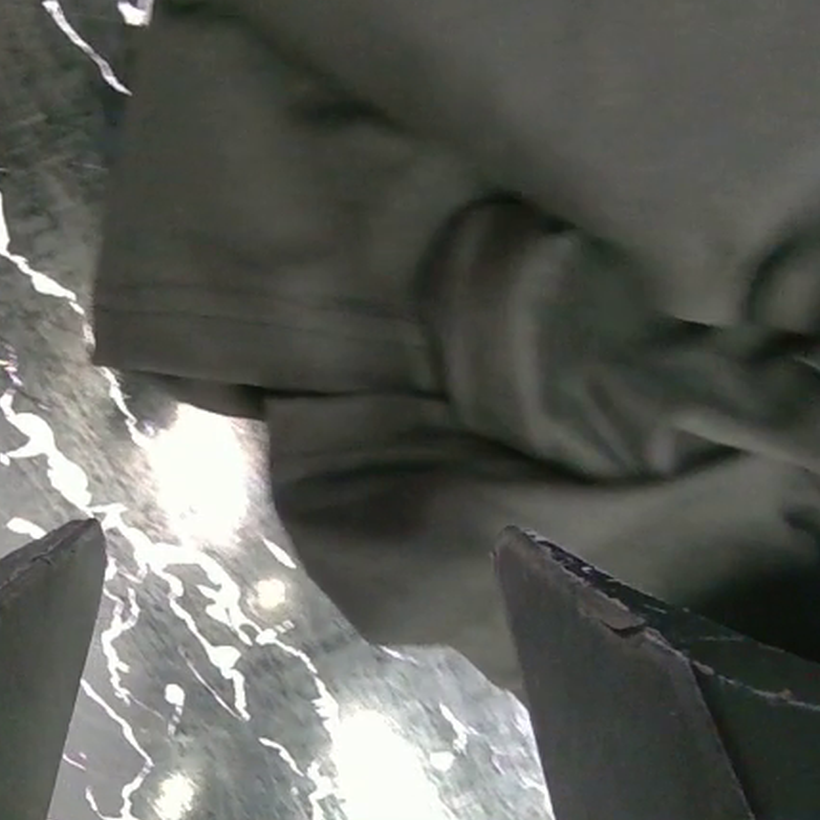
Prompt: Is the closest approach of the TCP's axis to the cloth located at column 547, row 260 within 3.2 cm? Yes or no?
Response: No.

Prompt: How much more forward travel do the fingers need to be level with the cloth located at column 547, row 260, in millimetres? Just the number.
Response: 58

